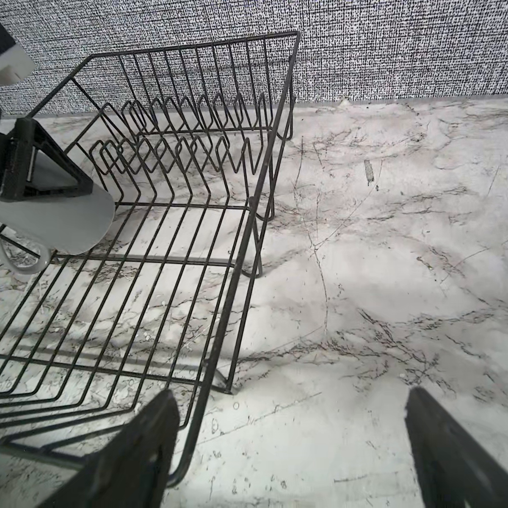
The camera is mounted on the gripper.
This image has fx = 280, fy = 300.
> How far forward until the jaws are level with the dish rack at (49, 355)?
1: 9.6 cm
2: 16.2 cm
2
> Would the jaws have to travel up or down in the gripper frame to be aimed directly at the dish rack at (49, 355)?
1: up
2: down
2
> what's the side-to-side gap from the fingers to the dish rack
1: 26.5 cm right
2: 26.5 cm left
2
